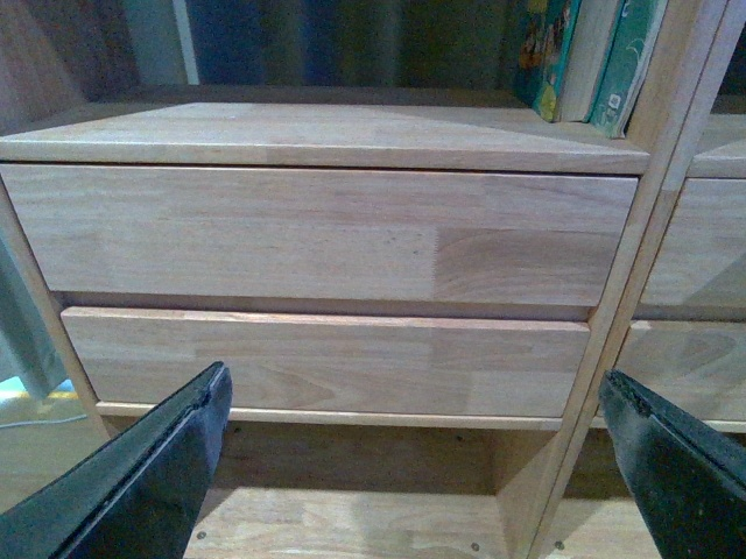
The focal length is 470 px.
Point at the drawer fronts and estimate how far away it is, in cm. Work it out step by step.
Position in the image: (328, 233)
Edge pixels: (25, 235), (614, 248)
Size in the image = √((614 − 25)² + (248 − 235)²) = 589 px
Actual size ≈ 56.2 cm
Depth = focal length × actual size / size in the image = 470 × 56.2 / 589 = 44.8 cm
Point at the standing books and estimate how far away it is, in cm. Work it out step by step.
Position in the image: (583, 59)
Edge pixels: (570, 55), (603, 64)
Size in the image = √((603 − 570)² + (64 − 55)²) = 34 px
Actual size ≈ 3.2 cm
Depth = focal length × actual size / size in the image = 470 × 3.2 / 34 = 44.2 cm
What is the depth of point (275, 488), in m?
0.85
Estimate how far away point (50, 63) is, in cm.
48.1
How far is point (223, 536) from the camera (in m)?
0.77
